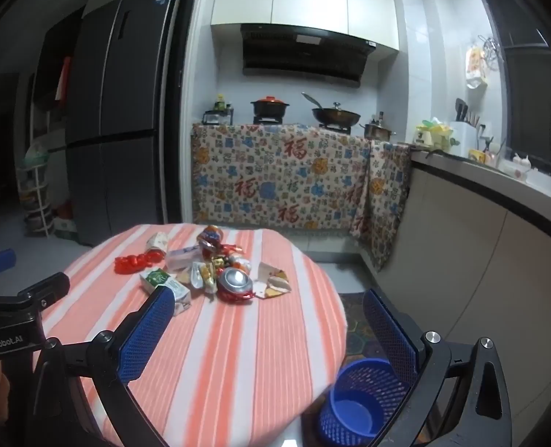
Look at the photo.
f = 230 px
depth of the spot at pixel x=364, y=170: 1135 millimeters
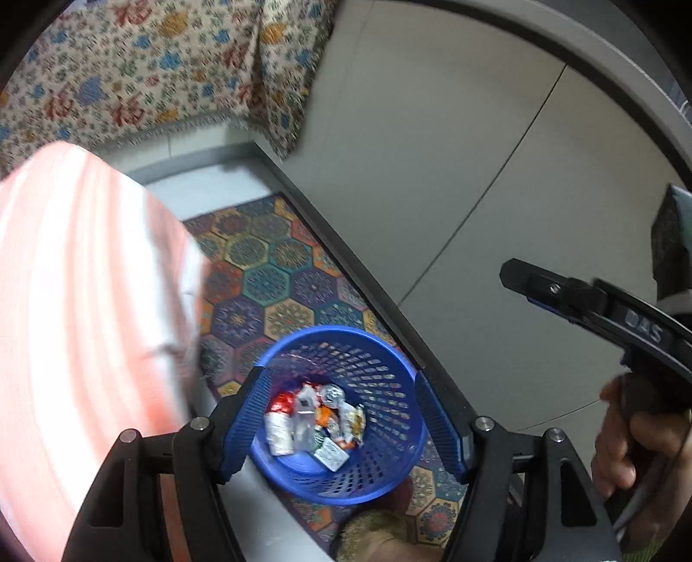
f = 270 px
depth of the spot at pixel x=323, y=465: 433 millimeters
